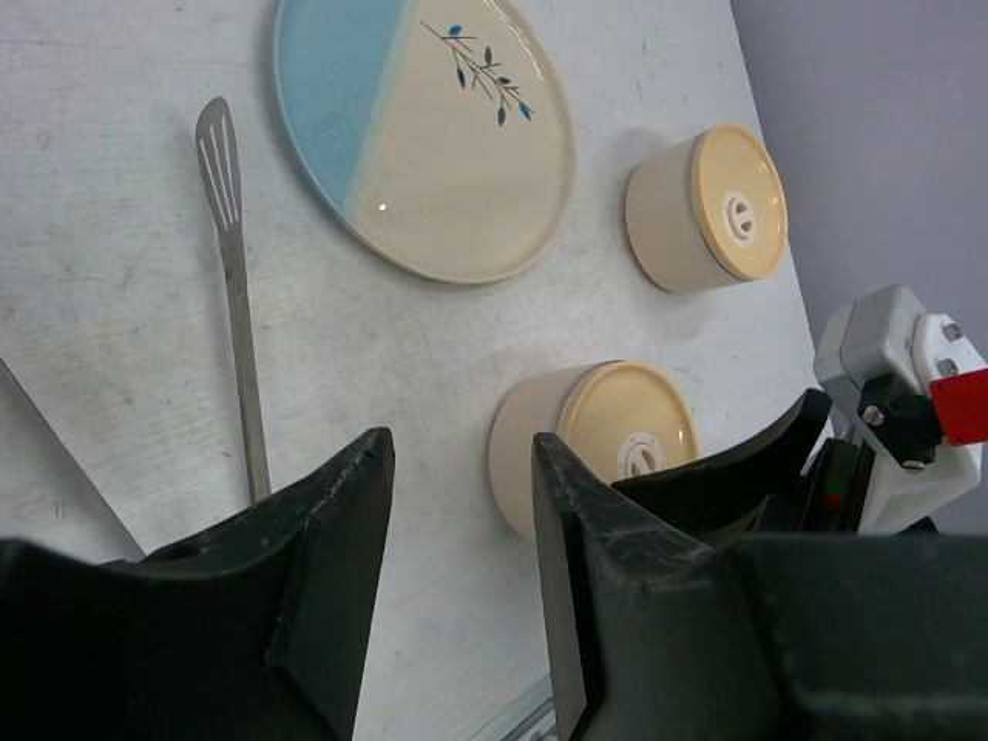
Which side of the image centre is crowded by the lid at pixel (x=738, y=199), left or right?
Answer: right
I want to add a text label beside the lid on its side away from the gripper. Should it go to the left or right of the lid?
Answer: right
